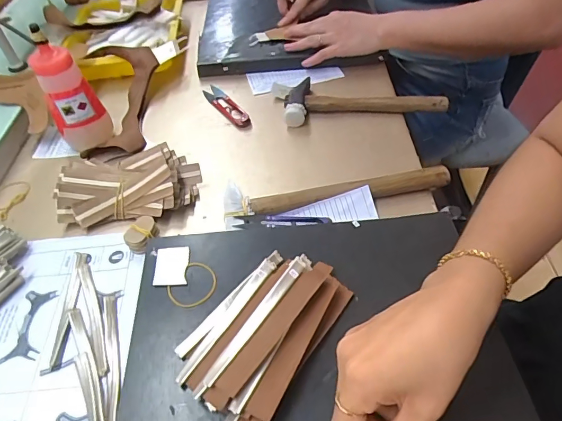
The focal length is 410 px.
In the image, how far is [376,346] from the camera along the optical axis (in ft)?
0.819

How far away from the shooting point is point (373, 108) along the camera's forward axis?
1.829ft

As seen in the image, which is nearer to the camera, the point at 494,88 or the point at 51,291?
the point at 51,291

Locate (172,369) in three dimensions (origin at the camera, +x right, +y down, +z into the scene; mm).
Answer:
(-87, 127, 327)

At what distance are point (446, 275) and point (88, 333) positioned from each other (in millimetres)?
309

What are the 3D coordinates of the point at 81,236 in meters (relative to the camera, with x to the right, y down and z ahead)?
(-0.219, 0.029, 0.449)

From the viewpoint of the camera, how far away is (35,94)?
56.0cm

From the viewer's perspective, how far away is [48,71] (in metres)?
0.459

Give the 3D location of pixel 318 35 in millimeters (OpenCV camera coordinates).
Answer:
(56, -264, 616)

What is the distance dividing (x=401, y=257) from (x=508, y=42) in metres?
0.344

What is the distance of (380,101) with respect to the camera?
55.6 cm

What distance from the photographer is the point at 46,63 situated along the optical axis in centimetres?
45.8

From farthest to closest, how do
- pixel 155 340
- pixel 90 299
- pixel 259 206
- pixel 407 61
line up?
pixel 407 61
pixel 259 206
pixel 90 299
pixel 155 340

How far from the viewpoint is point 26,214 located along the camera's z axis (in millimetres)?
479

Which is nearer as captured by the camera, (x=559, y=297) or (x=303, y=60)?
(x=559, y=297)

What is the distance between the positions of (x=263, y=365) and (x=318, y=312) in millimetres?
61

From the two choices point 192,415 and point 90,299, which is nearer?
point 192,415

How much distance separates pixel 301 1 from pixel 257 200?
407 mm

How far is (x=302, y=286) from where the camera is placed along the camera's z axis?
338mm

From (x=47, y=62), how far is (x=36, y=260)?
221 millimetres

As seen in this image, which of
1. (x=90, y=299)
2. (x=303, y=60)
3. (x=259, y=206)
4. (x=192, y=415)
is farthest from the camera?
(x=303, y=60)

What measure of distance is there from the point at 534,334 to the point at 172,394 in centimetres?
34.3

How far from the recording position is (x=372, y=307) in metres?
0.352
